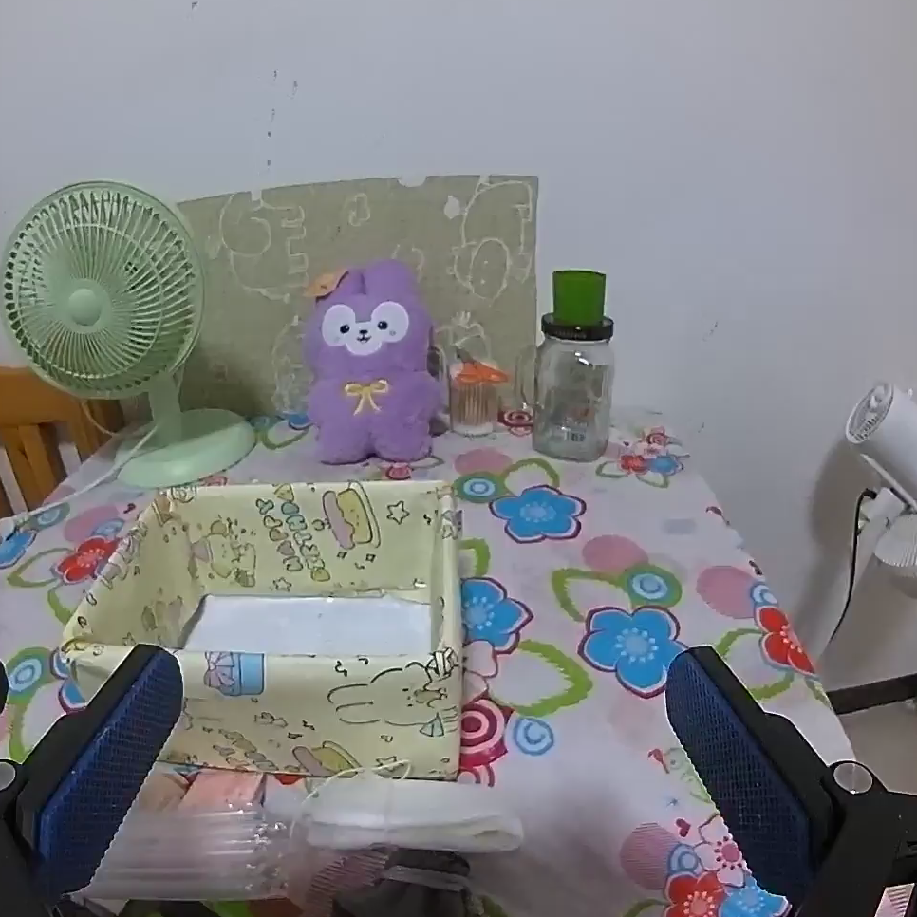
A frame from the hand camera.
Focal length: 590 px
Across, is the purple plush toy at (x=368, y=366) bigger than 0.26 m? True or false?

False.

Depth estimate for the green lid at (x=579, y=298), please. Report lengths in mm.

The green lid at (x=579, y=298) lies at roughly 517 mm from the camera.

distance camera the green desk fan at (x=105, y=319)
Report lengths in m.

In this image, the depth of the green desk fan at (x=105, y=319) is roughly 0.45 m.

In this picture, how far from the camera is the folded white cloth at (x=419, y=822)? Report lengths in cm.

The estimated depth of the folded white cloth at (x=419, y=822) from the camera is 21 cm.

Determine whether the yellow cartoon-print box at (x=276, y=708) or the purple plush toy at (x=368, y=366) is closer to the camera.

Comparing the yellow cartoon-print box at (x=276, y=708) with the purple plush toy at (x=368, y=366), the nearer to the camera is the yellow cartoon-print box.

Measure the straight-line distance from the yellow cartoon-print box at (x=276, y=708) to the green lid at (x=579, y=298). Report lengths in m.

The yellow cartoon-print box at (x=276, y=708) and the green lid at (x=579, y=298) are 0.44 m apart.

